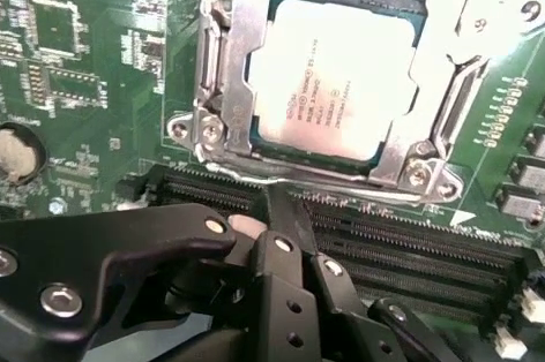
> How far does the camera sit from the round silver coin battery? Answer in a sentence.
From the viewpoint of this photo, the round silver coin battery is 177 millimeters away.
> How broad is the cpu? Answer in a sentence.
The physical width of the cpu comes out to 49 millimeters.
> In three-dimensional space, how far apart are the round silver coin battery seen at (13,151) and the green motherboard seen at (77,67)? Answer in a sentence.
The round silver coin battery and the green motherboard sit about 45 millimeters from each other.
